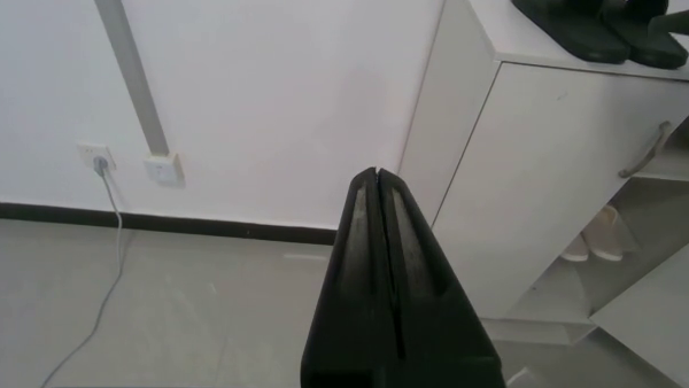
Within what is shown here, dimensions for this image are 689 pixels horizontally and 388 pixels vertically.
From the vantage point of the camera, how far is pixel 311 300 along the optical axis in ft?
2.748

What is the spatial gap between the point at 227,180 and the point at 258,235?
7.11 inches

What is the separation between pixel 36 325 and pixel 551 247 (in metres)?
0.973

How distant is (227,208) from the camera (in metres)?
0.855

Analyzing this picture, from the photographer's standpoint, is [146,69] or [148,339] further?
[148,339]

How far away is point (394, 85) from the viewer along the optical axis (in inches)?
24.71

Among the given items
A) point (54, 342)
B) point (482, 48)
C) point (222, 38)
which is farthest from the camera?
point (54, 342)

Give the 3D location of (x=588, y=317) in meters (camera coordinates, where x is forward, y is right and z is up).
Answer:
(0.749, 0.496, -0.252)

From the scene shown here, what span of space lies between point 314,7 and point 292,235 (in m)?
0.531

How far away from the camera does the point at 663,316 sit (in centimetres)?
64.8

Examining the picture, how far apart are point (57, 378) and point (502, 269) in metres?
0.831

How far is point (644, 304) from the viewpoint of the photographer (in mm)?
658

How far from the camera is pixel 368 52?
58.8cm

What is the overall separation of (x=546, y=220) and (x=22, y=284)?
102.3 cm

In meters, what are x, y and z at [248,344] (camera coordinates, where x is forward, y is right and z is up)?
(0.767, -0.199, -0.312)

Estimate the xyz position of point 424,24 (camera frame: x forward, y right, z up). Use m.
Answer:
(0.555, 0.118, 0.252)

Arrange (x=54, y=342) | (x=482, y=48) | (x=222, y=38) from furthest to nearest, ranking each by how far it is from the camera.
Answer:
(x=54, y=342)
(x=222, y=38)
(x=482, y=48)

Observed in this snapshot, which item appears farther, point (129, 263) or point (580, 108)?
point (129, 263)

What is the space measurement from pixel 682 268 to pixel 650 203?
11.4cm

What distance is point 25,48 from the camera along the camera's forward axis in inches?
23.31

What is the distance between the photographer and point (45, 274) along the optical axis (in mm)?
813

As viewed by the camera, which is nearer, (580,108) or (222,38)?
(580,108)

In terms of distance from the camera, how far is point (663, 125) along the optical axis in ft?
1.274
